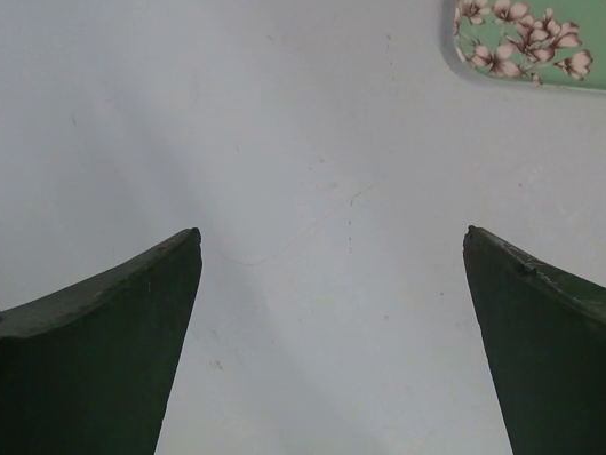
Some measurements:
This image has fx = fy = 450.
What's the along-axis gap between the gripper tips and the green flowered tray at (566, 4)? About 325 mm, forward only.
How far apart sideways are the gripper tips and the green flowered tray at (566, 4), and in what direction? 224 mm to the right, approximately.
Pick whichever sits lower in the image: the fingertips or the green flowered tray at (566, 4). The fingertips are lower in the image.
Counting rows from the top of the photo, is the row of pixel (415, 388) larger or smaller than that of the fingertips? The row number is larger for pixel (415, 388).
